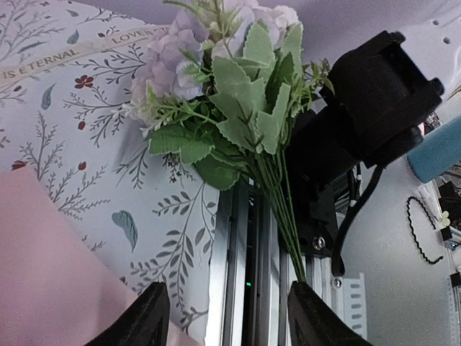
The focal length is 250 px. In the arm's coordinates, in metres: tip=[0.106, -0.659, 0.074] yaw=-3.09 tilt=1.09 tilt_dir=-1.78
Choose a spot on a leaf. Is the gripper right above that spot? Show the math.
Leaf: at (122, 219)
Going straight down, the gripper lands at: (183, 299)
Gap right in the picture ≈ -0.047 m
Gap up in the picture ≈ 0.047 m
Picture right, in the arm's axes = (cos(yaw), sin(yaw)) = (cos(-3.09), sin(-3.09)) = (-0.999, -0.052)
Picture up, in the arm's axes = (-sin(yaw), cos(yaw)) = (0.052, -0.999)
Move = gap right * picture right + gap up * picture up = -0.047 * (-0.999, -0.052) + 0.047 * (0.052, -0.999) = (0.049, -0.045) m
Goal = tip + move = (0.106, -0.659) + (0.049, -0.045) = (0.155, -0.704) m
Length of the move = sqrt(0.049^2 + (-0.045)^2) = 0.067 m
Lined up (within 0.02 m)? 0.067 >= 0.02, so no
